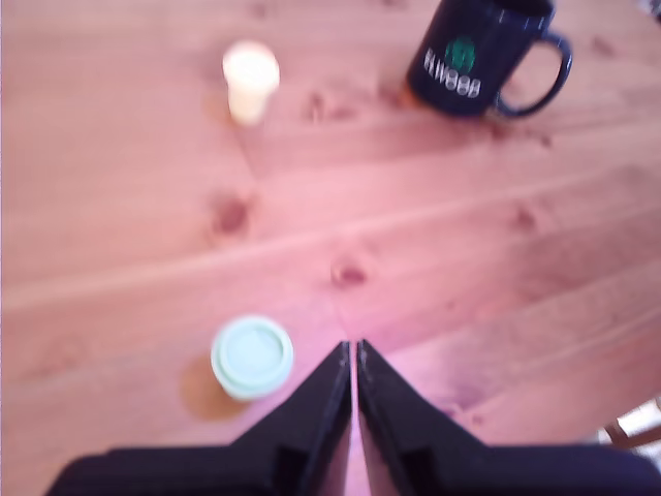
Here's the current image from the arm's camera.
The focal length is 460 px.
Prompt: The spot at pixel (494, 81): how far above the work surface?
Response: 0.041 metres

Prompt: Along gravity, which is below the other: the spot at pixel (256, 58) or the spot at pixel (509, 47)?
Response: The spot at pixel (256, 58)

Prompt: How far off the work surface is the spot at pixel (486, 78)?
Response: 0.042 metres

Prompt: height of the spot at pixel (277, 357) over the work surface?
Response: 0.042 metres

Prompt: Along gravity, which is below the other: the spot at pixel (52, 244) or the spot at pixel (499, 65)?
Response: The spot at pixel (52, 244)

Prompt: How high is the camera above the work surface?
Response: 0.252 metres

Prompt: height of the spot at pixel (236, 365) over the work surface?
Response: 0.042 metres

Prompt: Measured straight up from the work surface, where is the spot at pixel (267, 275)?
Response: 0.000 metres

